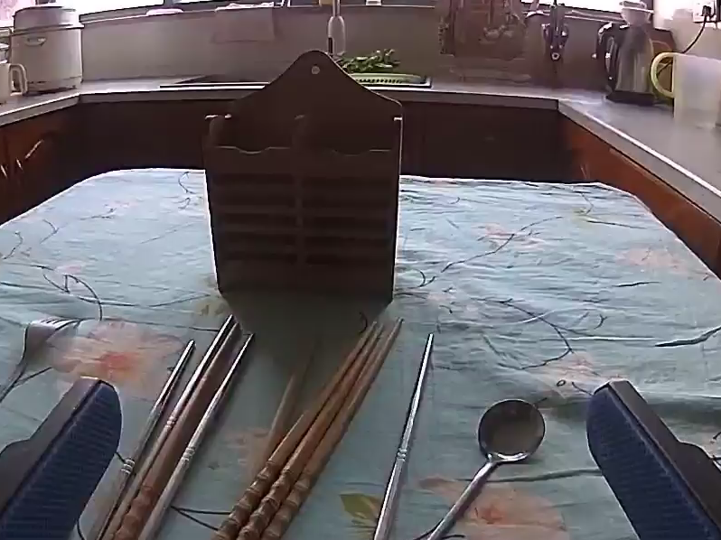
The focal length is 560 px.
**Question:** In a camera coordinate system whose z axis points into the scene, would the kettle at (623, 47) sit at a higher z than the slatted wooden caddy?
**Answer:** Yes

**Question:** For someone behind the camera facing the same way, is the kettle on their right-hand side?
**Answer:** Yes

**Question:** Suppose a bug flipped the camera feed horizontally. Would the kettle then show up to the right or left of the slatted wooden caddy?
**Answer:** Left

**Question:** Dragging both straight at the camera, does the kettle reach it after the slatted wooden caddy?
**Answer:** Yes

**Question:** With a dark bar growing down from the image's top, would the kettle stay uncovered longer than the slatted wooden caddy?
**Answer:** No

